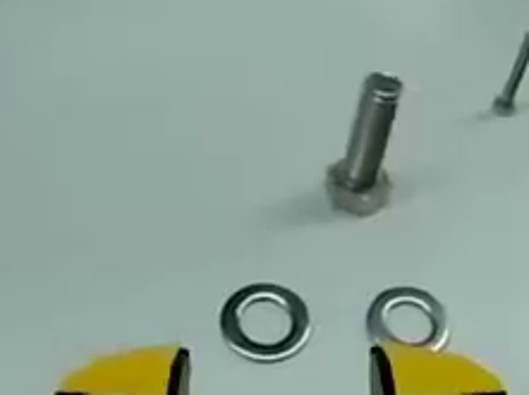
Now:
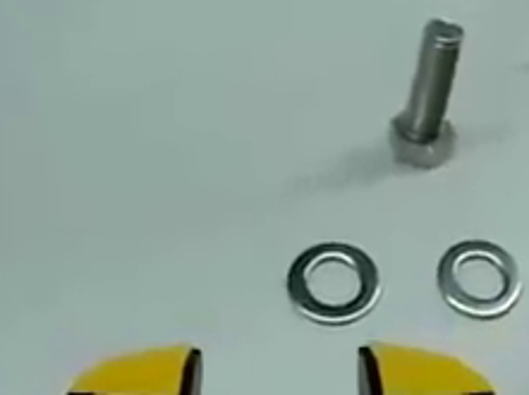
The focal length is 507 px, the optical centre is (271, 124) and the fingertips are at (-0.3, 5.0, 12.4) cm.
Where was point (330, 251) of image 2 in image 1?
[262, 292]
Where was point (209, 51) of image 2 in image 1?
[158, 89]
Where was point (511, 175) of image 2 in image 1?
[446, 223]
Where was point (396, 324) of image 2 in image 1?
[325, 363]
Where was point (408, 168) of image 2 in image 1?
[343, 215]
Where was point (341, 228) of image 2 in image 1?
[273, 270]
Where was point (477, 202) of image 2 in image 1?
[410, 248]
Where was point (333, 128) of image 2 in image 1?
[272, 172]
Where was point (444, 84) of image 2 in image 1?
[381, 137]
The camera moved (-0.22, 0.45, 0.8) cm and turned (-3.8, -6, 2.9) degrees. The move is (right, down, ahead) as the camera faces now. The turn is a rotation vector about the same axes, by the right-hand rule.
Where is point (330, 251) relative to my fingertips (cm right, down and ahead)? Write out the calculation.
Match in image 1: (262, 292)
Lens distortion: small
Corrected for the turn = (262, 292) rotated by (3.8, 6, -2.9) degrees = (322, 255)
Shift in x = 322 - 330 = -8 px, too small to triangulate
Depth ≈ 20.1 cm
Right of the camera ≈ 2.4 cm
Down from the camera ≈ 5.2 cm
Offset = (right, down, depth) - fingertips = (2.4, 5.2, 20.1) - (-0.3, 5.0, 12.4) = (2.7, 0.2, 7.7) cm
If I closed now, would that point be between the fingertips? no
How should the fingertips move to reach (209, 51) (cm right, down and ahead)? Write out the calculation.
Match in image 1: (158, 89)
Lens distortion: small
Corrected for the turn = (158, 89) rotated by (3.8, 6, -2.9) degrees = (210, 60)
Shift in y = 60 - 51 = 9 px, too small to triangulate
Depth ≈ 30.7 cm
Right of the camera = (x - centre x) × depth / focal length = (209 - 271) × 30.7 / 507 = -3.8 cm
Down from the camera = (y - centre y) × depth / focal length = (51 - 124) × 30.7 / 507 = -4.4 cm
Offset = (right, down, depth) - fingertips = (-3.8, -4.4, 30.7) - (-0.3, 5.0, 12.4) = (-3.5, -9.4, 18.3) cm
If I closed now, would that point be between the fingertips? no
